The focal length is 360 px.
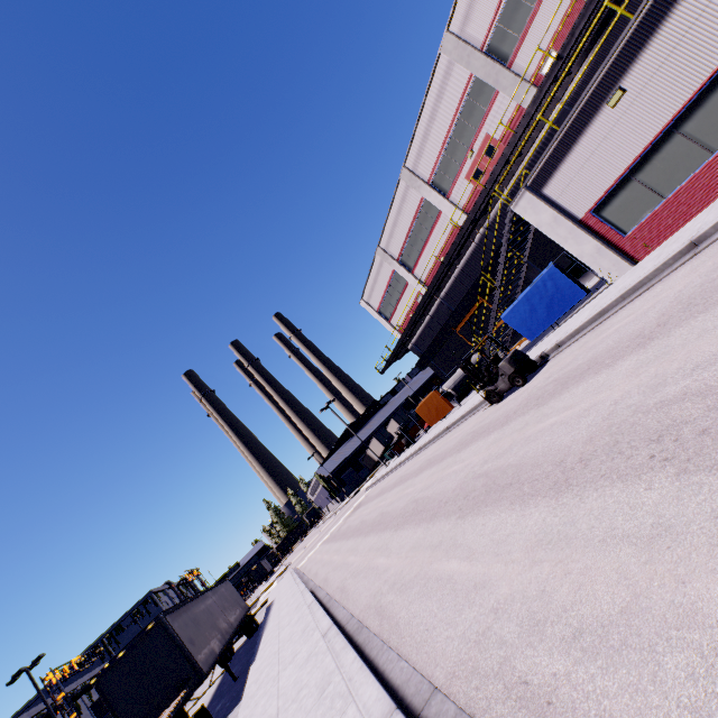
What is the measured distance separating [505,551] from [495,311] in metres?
15.6

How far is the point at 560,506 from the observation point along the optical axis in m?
4.73

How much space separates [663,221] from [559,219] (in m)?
3.14

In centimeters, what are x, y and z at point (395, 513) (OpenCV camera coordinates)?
(148, 624, 1452)

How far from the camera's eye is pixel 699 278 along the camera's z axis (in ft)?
23.5

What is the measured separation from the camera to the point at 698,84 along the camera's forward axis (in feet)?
31.3

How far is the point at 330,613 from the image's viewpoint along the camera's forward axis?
394 inches

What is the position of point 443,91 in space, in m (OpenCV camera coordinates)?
(5.14, -16.22, 21.77)

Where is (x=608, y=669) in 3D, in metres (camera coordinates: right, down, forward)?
(1.76, 2.19, 2.53)

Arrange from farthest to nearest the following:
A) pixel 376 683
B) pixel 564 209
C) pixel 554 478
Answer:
1. pixel 564 209
2. pixel 554 478
3. pixel 376 683

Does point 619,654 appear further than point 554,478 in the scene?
No

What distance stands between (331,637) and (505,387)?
10334mm

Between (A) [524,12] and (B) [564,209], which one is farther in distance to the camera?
(A) [524,12]

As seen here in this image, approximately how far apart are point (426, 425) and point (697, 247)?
30.9 metres

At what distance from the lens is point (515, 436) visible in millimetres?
9023

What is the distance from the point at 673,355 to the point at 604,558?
380cm

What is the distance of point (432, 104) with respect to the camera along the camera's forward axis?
2270 centimetres

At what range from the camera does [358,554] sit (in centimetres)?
1400

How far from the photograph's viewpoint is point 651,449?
411 cm

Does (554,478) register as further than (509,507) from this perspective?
No

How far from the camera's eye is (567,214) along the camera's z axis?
534 inches

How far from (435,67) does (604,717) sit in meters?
27.4

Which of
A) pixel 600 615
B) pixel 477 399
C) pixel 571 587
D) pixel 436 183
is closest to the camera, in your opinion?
pixel 600 615
